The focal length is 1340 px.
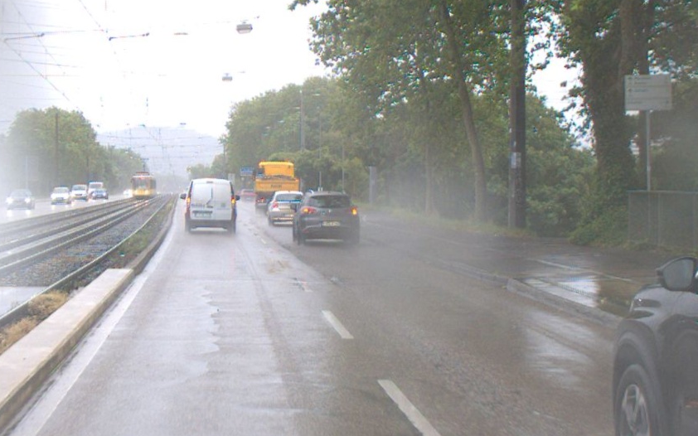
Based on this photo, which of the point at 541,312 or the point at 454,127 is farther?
the point at 454,127

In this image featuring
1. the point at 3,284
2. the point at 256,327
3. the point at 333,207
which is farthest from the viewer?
the point at 333,207

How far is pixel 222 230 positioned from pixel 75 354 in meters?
32.1

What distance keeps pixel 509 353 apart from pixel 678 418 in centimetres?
652

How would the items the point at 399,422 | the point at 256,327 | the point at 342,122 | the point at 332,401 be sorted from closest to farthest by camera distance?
the point at 399,422
the point at 332,401
the point at 256,327
the point at 342,122

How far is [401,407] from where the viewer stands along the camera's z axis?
9.71 metres

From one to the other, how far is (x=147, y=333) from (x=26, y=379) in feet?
14.1

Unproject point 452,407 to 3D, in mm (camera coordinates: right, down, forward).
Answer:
(726, 1279, 9597)

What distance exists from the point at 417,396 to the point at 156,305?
7706 millimetres

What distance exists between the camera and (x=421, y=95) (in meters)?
53.2

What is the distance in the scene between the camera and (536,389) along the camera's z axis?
10.4 metres

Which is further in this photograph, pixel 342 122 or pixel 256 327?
pixel 342 122

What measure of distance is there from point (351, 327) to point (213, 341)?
7.22 feet

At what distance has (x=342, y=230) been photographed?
35.9 metres

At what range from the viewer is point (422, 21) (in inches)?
1661

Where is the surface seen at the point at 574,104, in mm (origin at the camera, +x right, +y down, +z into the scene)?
(6039, -2909, 36422)

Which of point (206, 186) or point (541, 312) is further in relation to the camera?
point (206, 186)

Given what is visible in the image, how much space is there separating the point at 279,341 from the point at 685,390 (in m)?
7.50

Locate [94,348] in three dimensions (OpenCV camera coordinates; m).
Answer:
(-2.41, 1.18, 12.59)

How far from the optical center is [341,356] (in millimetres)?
12535

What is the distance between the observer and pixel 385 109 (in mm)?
52705

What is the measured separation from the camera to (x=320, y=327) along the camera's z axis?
15018mm

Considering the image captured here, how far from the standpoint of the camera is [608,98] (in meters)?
32.3
